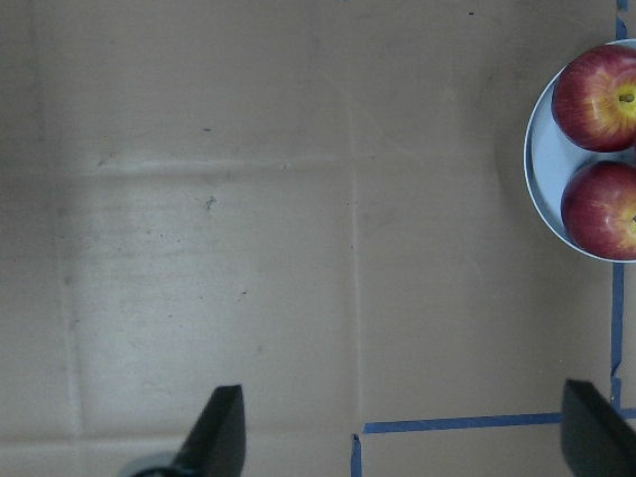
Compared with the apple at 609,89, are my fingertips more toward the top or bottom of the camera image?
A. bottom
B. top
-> A. bottom
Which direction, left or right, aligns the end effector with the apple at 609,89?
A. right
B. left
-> A. right
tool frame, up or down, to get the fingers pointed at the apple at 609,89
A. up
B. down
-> A. up
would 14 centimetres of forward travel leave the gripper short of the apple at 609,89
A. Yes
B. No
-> A. Yes
